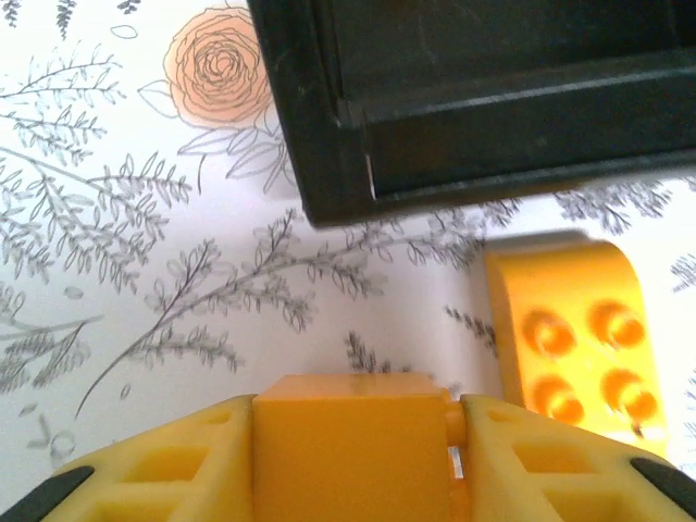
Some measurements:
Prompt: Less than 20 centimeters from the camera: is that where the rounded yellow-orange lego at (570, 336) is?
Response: Yep.

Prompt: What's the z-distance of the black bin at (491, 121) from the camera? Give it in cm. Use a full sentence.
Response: The camera is separated from the black bin at (491, 121) by 8.2 centimeters.

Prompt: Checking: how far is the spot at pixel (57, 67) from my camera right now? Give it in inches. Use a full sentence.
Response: The depth of the spot at pixel (57, 67) is 5.3 inches.

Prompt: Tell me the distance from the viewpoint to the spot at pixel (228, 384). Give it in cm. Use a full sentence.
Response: The depth of the spot at pixel (228, 384) is 12.2 centimeters.

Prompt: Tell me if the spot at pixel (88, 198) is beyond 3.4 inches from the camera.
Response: Yep.

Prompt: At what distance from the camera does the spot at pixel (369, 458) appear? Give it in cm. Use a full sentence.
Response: Along the camera's viewing axis, the spot at pixel (369, 458) is 7.8 centimeters out.

